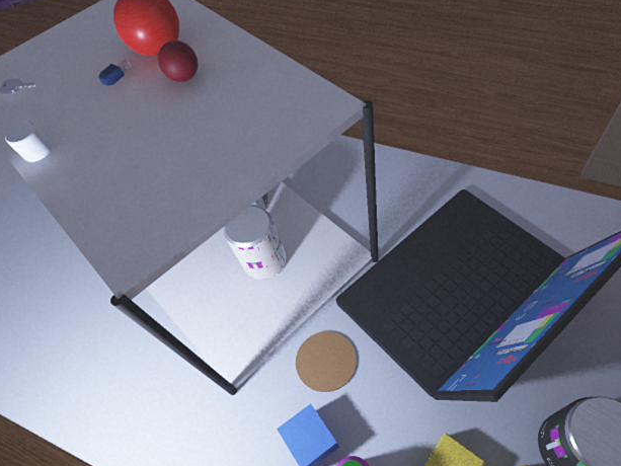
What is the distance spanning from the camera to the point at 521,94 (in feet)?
6.291

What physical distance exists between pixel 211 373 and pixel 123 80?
1.218ft

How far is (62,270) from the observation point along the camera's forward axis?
822 mm

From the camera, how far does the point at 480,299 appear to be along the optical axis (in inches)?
25.84

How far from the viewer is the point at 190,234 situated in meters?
0.409

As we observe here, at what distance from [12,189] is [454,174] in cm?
89.2

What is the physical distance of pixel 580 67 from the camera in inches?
77.01

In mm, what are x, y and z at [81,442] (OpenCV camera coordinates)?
(-332, 305, 644)

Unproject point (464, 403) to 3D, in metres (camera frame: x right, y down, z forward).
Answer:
(0.214, 0.238, 0.589)

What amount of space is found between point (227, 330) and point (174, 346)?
226mm

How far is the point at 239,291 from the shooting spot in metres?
0.728

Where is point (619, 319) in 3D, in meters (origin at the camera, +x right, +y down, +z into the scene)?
(0.454, 0.128, 0.618)

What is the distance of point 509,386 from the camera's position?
41.7 centimetres

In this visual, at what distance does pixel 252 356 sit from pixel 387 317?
21.2 cm

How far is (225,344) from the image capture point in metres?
0.680

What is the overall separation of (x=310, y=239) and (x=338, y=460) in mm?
351

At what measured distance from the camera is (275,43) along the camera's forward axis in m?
2.373
